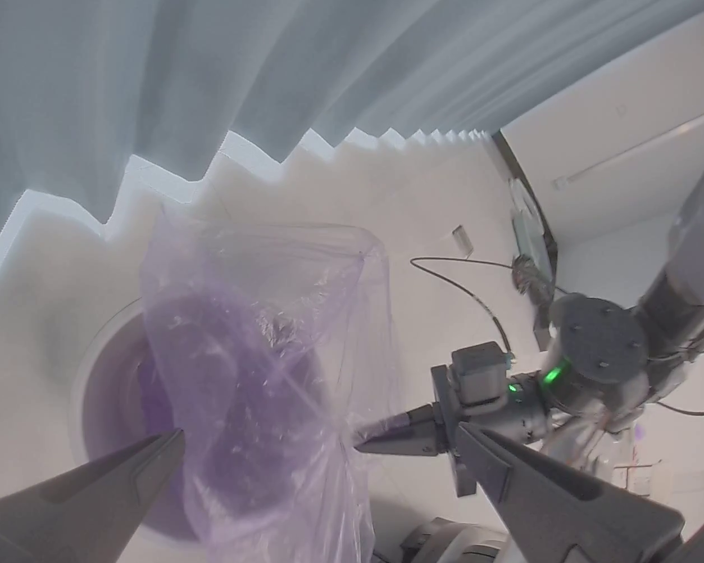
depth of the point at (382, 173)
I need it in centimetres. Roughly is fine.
The point at (382, 173) sits about 90 cm away.
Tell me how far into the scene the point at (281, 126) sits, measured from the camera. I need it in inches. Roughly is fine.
That's 20 in.
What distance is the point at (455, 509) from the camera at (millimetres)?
The camera is 672 mm from the point at (455, 509).
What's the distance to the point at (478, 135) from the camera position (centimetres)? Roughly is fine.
Somewhere near 185 cm.
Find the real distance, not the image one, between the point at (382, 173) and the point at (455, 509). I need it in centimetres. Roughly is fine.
Somewhere around 102 cm.
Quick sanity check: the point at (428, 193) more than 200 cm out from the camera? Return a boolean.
false
